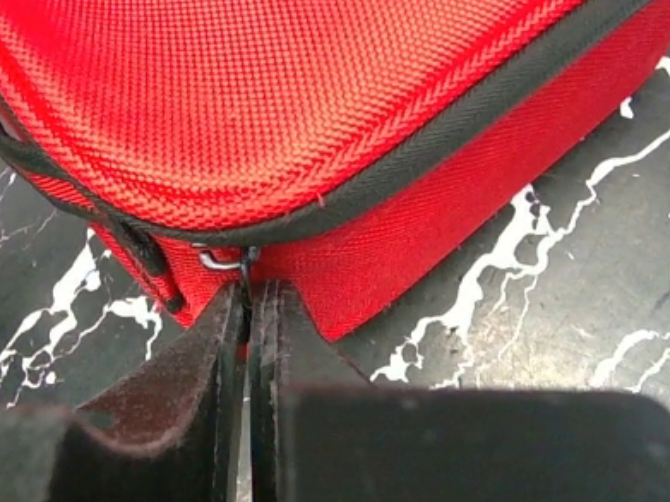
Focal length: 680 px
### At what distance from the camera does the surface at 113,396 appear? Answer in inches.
~3.2 in

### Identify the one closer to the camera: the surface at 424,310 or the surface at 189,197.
the surface at 189,197

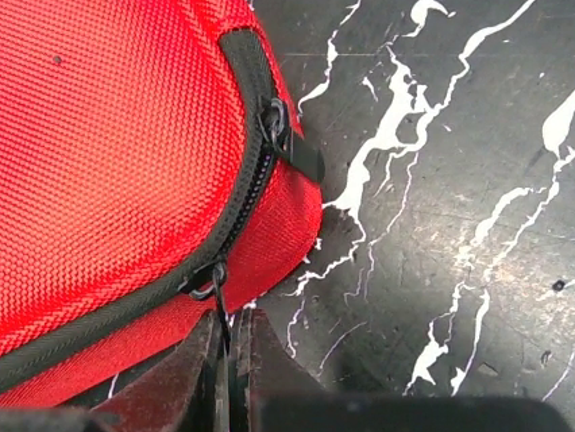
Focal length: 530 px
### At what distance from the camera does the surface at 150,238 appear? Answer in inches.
~5.2 in

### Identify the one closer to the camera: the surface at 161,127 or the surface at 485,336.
the surface at 161,127

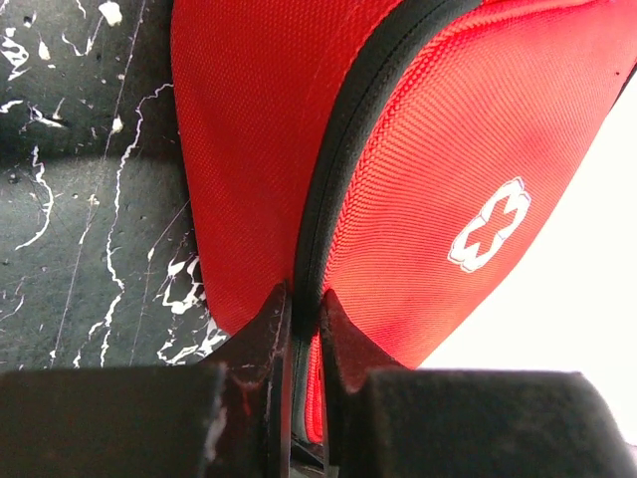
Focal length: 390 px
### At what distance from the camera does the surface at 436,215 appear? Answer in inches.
~6.3 in

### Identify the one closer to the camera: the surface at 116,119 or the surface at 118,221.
the surface at 116,119

